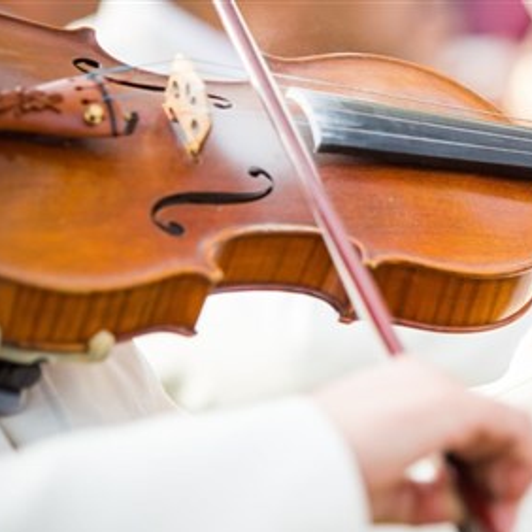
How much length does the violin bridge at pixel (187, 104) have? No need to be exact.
0.05m

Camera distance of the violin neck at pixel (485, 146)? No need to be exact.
1.22m

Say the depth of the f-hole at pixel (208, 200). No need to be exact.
1.12m

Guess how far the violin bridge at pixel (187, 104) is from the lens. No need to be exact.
1.15m

